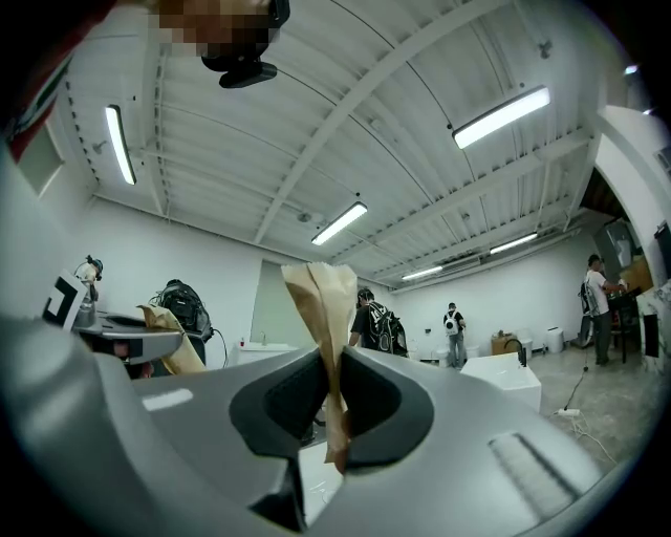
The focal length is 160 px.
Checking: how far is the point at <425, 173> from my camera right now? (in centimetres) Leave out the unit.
162.7
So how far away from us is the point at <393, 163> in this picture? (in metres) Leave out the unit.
1.544
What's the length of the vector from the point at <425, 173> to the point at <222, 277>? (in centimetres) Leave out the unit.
346.5
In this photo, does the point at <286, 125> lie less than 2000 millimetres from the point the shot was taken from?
yes
